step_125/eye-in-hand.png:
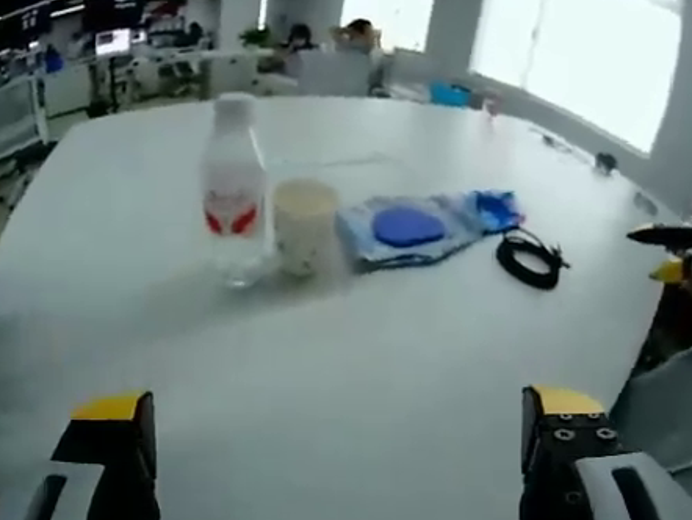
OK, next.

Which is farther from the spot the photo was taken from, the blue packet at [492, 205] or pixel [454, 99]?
Pixel [454, 99].

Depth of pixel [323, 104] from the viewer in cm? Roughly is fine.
Approximately 100cm.

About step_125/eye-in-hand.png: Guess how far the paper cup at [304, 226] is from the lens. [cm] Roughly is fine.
Approximately 30cm.

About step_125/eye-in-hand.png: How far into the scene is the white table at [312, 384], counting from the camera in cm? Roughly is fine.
Approximately 24cm.

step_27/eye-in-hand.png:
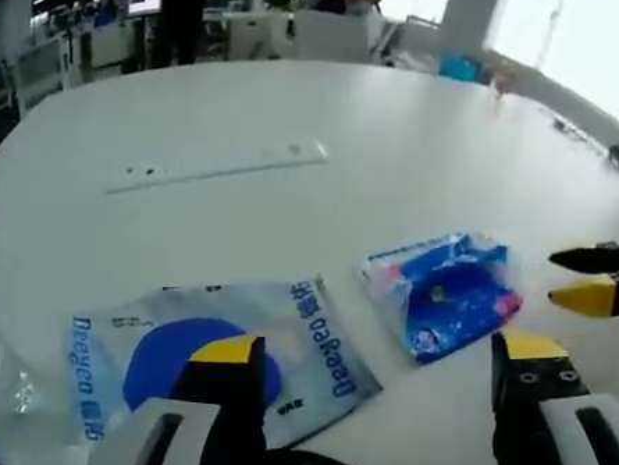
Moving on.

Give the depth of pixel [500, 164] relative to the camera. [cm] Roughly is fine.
Approximately 45cm.

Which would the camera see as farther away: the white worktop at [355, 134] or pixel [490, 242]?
The white worktop at [355, 134].

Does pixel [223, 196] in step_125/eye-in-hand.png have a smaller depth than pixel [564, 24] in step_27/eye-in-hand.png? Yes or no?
Yes.

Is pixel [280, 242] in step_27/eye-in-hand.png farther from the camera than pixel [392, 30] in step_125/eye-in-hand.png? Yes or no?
No.

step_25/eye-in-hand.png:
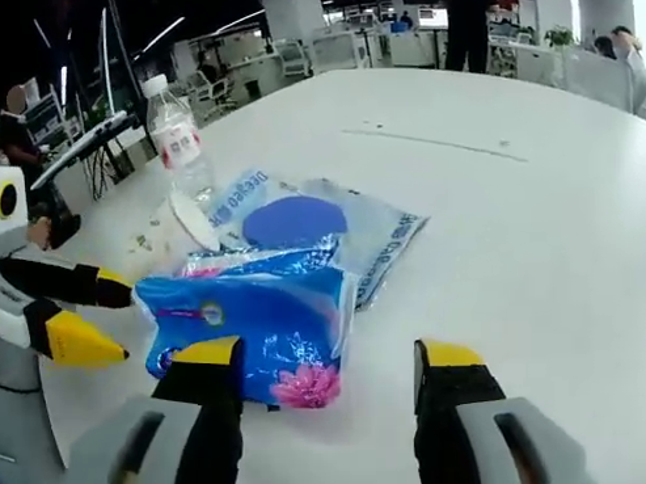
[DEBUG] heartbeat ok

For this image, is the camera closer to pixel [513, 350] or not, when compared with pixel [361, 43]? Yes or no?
Yes.

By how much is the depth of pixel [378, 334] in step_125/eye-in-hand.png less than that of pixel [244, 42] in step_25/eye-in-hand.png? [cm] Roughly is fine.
385cm.

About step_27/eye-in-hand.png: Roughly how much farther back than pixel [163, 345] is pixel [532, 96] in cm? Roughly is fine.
Approximately 141cm.

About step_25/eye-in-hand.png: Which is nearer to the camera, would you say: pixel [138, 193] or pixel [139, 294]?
Pixel [139, 294].

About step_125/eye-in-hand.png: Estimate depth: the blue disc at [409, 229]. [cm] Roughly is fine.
Approximately 42cm.

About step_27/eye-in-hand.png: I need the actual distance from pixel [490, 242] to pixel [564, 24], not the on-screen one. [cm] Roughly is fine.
Approximately 236cm.

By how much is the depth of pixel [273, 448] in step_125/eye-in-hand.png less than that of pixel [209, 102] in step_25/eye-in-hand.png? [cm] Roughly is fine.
384cm.

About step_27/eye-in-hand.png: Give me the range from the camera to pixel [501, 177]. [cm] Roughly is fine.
Approximately 41cm.

